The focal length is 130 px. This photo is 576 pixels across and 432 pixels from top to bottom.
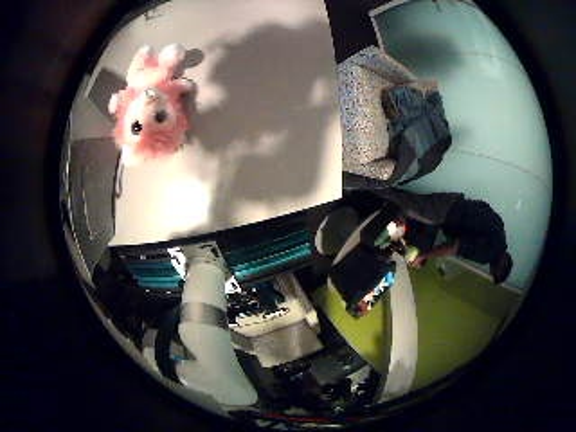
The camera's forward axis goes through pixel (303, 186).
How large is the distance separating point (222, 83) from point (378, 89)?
1.02m

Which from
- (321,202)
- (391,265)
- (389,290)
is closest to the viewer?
(321,202)

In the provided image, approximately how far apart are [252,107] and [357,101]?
2.467ft

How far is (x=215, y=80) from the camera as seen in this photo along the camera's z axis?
0.527 ft

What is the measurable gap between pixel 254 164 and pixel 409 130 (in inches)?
41.52

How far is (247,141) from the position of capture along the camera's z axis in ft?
0.70

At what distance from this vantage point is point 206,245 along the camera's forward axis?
242 mm

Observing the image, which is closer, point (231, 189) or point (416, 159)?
point (231, 189)

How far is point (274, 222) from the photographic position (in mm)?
318

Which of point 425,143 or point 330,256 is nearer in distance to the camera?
point 425,143

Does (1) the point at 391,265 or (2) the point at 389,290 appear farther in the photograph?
(2) the point at 389,290

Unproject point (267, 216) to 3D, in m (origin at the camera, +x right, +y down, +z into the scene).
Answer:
(-0.076, 0.068, 0.260)

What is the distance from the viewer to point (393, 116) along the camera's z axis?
770mm

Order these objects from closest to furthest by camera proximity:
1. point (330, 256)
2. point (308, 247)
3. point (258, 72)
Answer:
point (258, 72) < point (308, 247) < point (330, 256)

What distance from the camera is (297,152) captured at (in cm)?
26.0

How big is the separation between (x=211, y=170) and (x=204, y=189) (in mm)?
37

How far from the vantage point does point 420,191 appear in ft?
3.44

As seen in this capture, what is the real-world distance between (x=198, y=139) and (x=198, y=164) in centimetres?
4.1

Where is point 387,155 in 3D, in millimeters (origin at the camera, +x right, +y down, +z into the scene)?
(642, -214, 935)

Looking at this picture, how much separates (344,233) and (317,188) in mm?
1465

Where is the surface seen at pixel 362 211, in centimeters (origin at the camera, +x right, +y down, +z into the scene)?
(77.6, 38.2, 171.8)

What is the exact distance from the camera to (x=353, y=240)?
90.2cm

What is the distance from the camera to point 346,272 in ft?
2.46
